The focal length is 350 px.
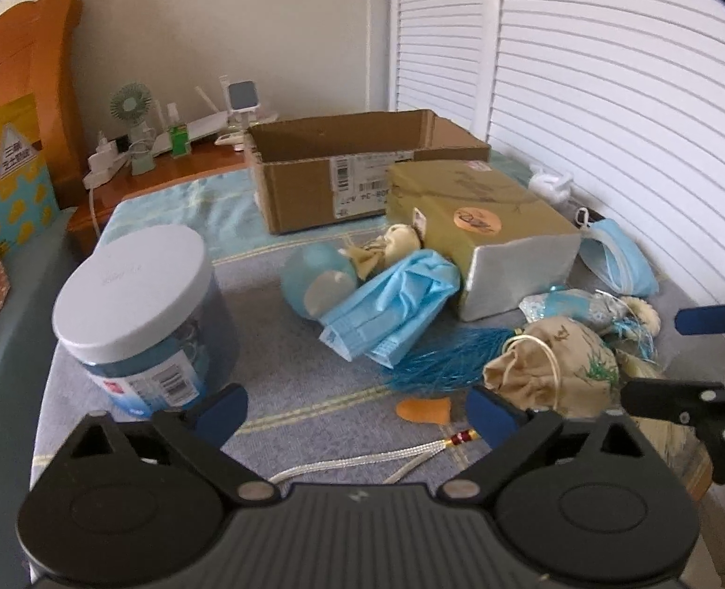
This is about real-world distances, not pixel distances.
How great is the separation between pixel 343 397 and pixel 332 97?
0.956 metres

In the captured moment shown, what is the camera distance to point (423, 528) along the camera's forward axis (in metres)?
0.048

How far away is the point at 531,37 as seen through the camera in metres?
0.356

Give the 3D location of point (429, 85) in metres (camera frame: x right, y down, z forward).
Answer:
(0.158, -0.495, 0.712)

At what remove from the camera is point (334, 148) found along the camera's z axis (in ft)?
1.278

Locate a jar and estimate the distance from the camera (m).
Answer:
(141, 318), 0.132 m

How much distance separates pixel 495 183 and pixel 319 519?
25.7 centimetres

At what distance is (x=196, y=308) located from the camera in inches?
6.09

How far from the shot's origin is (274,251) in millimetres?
284

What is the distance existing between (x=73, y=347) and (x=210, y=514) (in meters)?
0.133

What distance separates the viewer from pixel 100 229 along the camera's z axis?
1.677 ft

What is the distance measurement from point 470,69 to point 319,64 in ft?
1.552

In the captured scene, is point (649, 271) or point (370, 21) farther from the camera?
point (370, 21)

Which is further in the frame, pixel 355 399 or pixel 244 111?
pixel 244 111

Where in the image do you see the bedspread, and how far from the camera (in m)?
[287, 365], 0.199 m

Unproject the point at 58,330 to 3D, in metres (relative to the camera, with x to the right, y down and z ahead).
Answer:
(-0.152, 0.016, 0.125)

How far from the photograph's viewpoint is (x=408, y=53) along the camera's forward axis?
0.752 m

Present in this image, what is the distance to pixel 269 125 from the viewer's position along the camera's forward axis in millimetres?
346

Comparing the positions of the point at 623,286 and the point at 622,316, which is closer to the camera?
the point at 622,316
